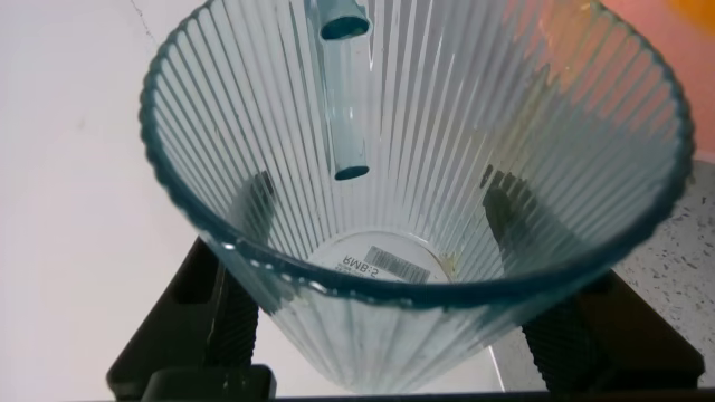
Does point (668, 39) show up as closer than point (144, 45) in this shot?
Yes

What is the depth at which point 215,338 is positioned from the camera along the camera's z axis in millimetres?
67

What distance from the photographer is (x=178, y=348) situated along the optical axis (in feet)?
0.209

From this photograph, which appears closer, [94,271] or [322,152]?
[322,152]

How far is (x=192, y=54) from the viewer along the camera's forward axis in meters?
0.080

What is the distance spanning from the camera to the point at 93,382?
40.3cm

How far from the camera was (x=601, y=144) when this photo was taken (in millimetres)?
74

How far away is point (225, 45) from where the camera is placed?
0.288 ft

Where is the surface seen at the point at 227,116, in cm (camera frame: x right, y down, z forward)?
(-3.1, -2.1, 9.2)

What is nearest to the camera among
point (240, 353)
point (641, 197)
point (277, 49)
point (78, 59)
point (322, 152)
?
point (641, 197)

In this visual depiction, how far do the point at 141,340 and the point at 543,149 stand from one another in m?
0.099

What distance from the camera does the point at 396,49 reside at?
108 millimetres

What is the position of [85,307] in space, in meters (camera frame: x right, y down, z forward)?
(-0.291, 0.118, 0.392)

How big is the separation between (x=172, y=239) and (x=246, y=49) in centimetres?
35.8

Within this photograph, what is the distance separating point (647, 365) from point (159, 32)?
438 mm

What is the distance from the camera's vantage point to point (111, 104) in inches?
14.46

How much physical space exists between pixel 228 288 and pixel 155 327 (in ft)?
0.049
